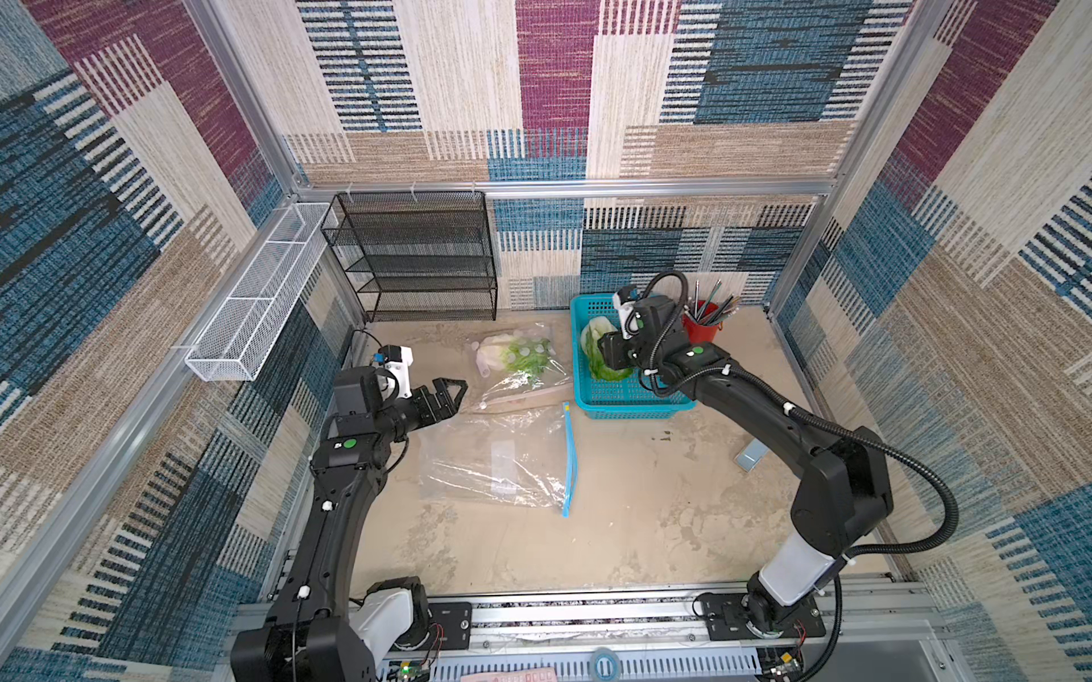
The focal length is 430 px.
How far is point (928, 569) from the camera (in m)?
0.777
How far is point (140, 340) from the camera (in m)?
0.597
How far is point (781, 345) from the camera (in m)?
1.208
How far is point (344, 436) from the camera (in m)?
0.600
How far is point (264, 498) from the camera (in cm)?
84.4
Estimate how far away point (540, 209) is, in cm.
102.6
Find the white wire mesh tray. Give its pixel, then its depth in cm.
(243, 333), 73.0 cm
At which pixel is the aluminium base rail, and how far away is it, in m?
(654, 628), 0.748 m
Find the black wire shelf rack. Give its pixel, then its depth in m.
(400, 252), 1.114 m
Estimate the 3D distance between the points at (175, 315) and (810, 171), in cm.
123.6
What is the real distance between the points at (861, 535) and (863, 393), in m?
0.569
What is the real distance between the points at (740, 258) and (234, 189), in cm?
113.8
